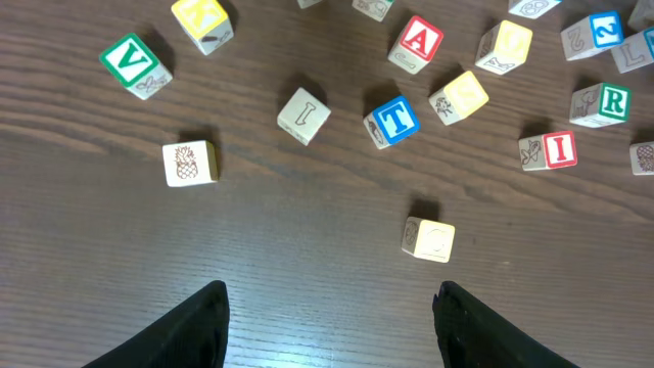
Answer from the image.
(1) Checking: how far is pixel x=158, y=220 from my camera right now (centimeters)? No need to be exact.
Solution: 26cm from the camera.
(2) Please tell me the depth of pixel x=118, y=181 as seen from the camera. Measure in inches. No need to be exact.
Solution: Pixel x=118, y=181 sits about 10in away.
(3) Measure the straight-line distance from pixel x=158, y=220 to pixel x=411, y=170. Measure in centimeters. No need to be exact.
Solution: Around 21cm, point to point.
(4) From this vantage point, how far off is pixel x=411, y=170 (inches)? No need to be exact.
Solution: Looks like 11in.
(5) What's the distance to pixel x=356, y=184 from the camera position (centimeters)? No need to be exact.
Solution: 28cm from the camera.
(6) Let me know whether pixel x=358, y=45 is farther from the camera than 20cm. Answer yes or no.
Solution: Yes.
